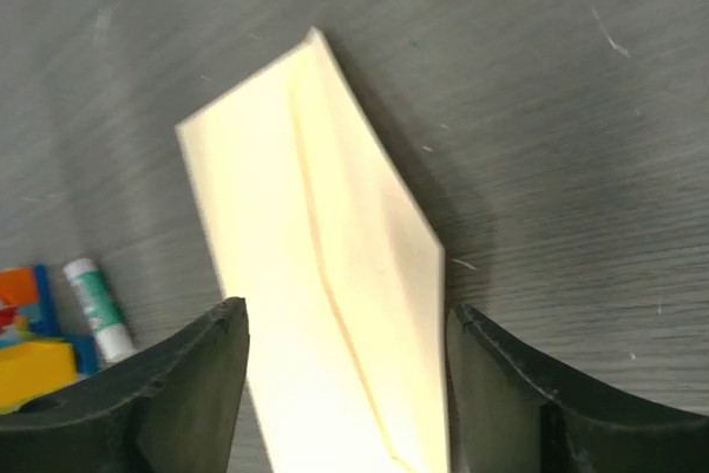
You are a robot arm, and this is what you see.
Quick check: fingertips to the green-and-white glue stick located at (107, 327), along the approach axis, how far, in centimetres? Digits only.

11.7

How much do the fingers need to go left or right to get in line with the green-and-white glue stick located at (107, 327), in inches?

left: 7.1

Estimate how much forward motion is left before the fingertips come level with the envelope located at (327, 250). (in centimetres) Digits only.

8.3

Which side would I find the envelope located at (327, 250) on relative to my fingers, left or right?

left

